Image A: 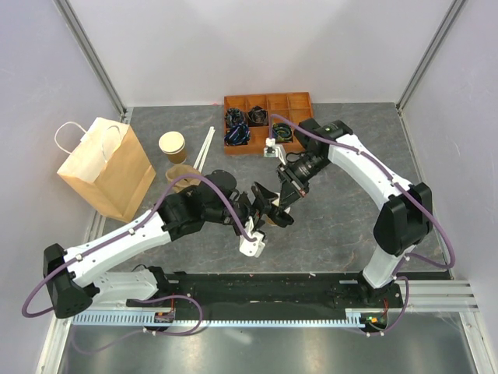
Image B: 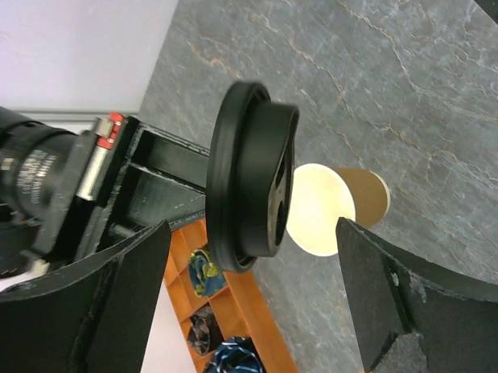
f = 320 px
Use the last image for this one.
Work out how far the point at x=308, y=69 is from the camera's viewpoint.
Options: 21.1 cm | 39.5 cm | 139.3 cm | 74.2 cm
39.5 cm
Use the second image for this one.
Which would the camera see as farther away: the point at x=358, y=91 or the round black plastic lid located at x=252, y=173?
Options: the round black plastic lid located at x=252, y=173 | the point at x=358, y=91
the point at x=358, y=91
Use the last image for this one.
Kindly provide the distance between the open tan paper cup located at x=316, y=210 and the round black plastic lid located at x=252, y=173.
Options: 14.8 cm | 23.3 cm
23.3 cm
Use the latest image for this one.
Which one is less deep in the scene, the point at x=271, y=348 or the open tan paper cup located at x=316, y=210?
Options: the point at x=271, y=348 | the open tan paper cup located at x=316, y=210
the open tan paper cup located at x=316, y=210
